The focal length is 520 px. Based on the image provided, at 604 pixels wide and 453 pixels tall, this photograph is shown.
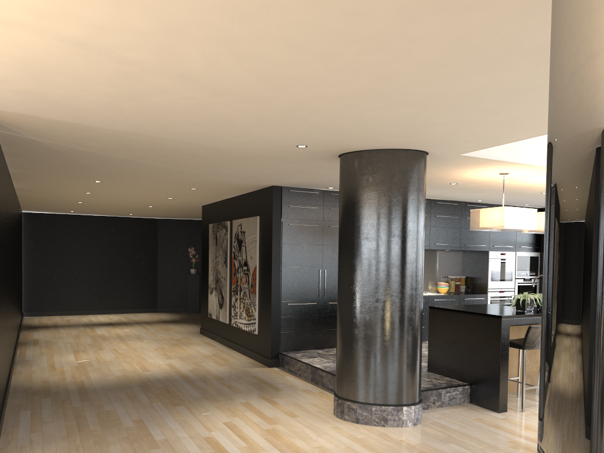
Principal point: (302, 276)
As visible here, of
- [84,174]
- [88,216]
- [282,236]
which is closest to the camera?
[84,174]

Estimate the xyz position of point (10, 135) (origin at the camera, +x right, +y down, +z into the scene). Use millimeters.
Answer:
(-2668, -1287, 4772)

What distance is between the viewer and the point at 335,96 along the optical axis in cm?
345

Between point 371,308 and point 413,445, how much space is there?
1337 mm

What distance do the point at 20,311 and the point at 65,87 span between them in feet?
31.6

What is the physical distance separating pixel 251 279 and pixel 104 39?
597cm

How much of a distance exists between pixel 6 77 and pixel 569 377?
3662mm

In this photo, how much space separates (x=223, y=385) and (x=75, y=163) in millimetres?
3259

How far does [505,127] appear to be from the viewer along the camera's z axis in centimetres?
419

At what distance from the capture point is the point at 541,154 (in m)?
5.85

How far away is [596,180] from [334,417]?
17.3ft

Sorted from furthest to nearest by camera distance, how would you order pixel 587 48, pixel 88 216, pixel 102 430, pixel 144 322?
1. pixel 88 216
2. pixel 144 322
3. pixel 102 430
4. pixel 587 48

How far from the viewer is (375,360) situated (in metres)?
5.17

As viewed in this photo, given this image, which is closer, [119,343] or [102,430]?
[102,430]

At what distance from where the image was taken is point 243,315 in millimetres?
8757

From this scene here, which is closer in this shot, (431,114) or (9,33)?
(9,33)

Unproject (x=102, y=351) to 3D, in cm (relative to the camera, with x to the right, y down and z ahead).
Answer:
(-341, 129, 891)

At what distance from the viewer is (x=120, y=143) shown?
16.4ft

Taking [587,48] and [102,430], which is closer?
[587,48]

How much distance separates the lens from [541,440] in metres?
0.49

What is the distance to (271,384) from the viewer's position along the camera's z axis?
6791mm

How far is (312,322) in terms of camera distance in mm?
8123

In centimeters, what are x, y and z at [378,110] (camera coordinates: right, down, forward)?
(56, -120, 376)
